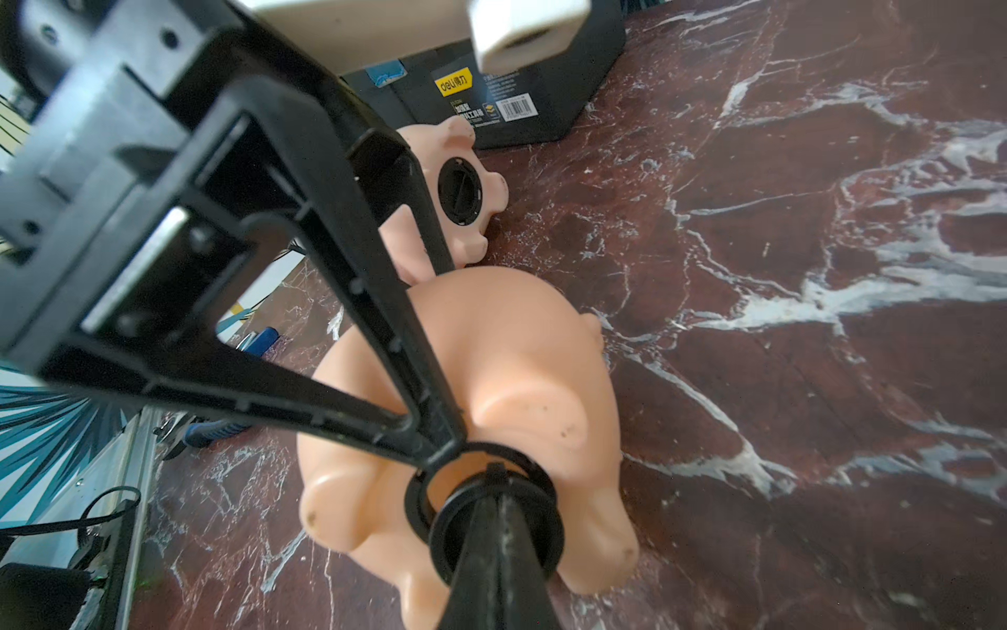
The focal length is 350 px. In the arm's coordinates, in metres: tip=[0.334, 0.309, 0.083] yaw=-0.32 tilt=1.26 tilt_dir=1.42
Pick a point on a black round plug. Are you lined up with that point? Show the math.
Black round plug: pixel (451, 533)
Where the gripper would land, going straight down: (581, 564)
Gap right in the image ≈ -0.008 m
Gap up in the image ≈ -0.006 m (measured parallel to the ground, though from here the point appears above the landing spot)
Image right, in the arm's axes = (cos(yaw), sin(yaw)) = (cos(-0.32), sin(-0.32)) = (0.949, -0.315)
Image up, in the arm's axes = (-sin(yaw), cos(yaw)) = (0.315, 0.949)
Move = gap right × image right + gap up × image up = -0.008 × (0.949, -0.315) + (-0.006) × (0.315, 0.949) = (-0.009, -0.003) m
Target = tip + move = (0.334, 0.309) + (-0.009, -0.003) = (0.325, 0.306) m
Distance to move = √((-0.009)² + (-0.003)²) = 0.009 m
Lined up (within 0.02 m)? 0.009 < 0.02, so yes
